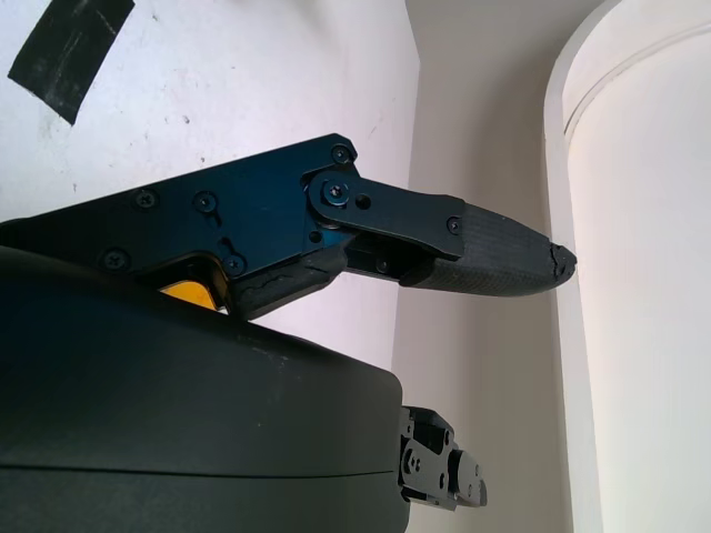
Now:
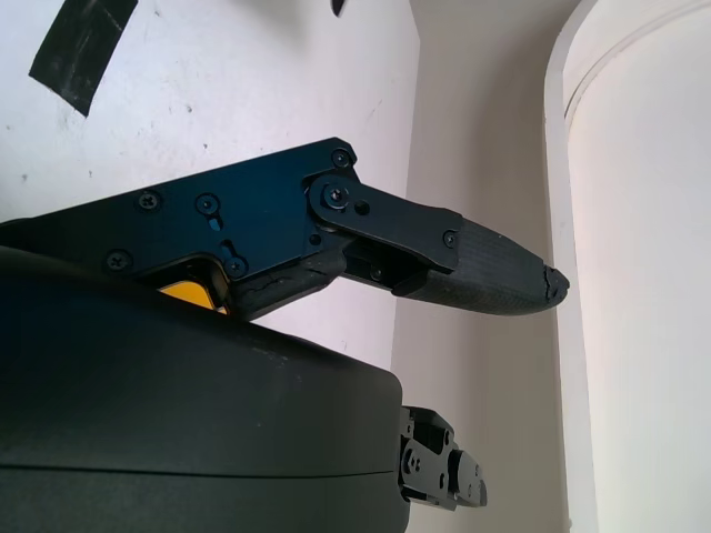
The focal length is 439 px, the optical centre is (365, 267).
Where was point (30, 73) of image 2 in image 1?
[9, 75]
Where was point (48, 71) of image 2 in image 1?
[30, 74]
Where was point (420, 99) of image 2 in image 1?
[420, 117]
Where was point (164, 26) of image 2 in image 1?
[162, 31]
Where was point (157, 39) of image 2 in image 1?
[153, 45]
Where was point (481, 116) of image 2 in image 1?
[481, 134]
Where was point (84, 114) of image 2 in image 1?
[70, 122]
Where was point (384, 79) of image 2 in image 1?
[386, 96]
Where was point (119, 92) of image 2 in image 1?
[110, 100]
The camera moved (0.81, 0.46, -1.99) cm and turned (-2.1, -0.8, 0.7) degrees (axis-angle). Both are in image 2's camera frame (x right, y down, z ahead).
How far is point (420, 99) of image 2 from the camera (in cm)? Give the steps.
Match in image 1: (420, 117)
Lens distortion: small
Corrected for the turn = (420, 117) rotated by (2.1, 0.8, -0.7) degrees = (425, 98)
Parallax in x = 425 - 420 = 5 px, too small to triangulate
Estimated depth: about 92.0 cm
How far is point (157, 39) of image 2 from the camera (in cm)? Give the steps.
Match in image 1: (153, 45)
Lens distortion: small
Corrected for the turn = (153, 45) rotated by (2.1, 0.8, -0.7) degrees = (154, 29)
Parallax in y = 29 - 39 = -10 px
Pixels from centre = 29 - 267 = -238 px
Depth = (focal length * move down - pixels from centre * move ahead) / parallax = (439 * 0.46 - (-238) * (-1.99)) / (-10) = (201.94 - 473.62) / (-10) = -271.68 / (-10) = 27.2 cm
